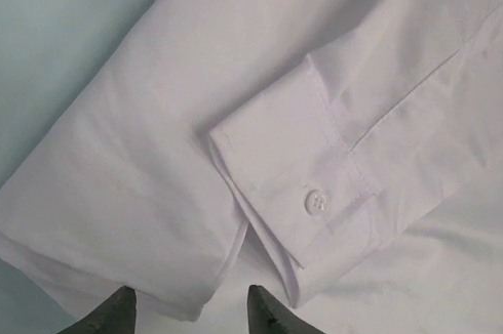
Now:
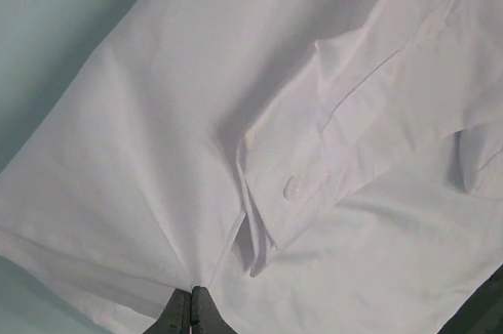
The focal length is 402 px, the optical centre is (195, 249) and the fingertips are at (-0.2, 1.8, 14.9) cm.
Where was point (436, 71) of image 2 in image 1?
out of view
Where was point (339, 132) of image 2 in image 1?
[385, 148]
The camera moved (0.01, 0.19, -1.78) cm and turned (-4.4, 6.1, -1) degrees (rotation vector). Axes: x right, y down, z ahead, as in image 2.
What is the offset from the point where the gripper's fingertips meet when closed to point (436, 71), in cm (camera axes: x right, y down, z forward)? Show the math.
Match in image 1: out of view, so can't triangulate
Depth by eye ≈ 24.4 cm
Right of the camera ≈ 14.8 cm
Down from the camera ≈ -10.9 cm
Offset = (right, down, depth) - fingertips = (14.8, -10.9, 24.4) - (-0.2, 1.8, 14.9) = (15.0, -12.7, 9.5) cm
Between the fingers? no
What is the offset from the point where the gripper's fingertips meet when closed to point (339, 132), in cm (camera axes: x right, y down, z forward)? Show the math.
Match in image 1: (385, 148)
Lens distortion: too large to triangulate
Depth by eye ≈ 21.0 cm
Right of the camera = (x - centre x) * depth / focal length = (339 - 195) * 21.0 / 402 = 7.5 cm
Down from the camera = (y - centre y) * depth / focal length = (132 - 249) * 21.0 / 402 = -6.1 cm
Offset = (right, down, depth) - fingertips = (7.5, -6.1, 21.0) - (-0.2, 1.8, 14.9) = (7.7, -7.9, 6.1) cm
Between the fingers? no
